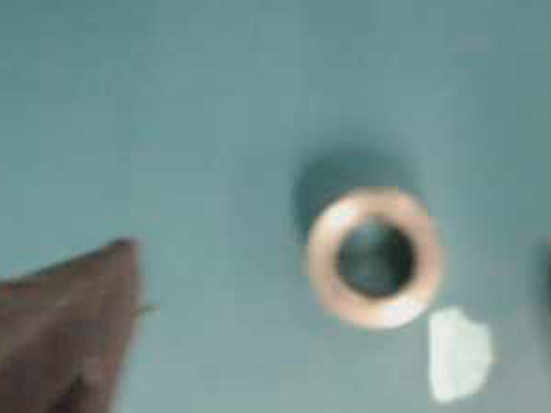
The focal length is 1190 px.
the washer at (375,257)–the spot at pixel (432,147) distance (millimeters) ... 23
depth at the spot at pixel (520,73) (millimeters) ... 216
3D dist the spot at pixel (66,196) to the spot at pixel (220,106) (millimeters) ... 34
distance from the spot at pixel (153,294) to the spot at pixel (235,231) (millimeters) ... 20
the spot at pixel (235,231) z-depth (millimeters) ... 225
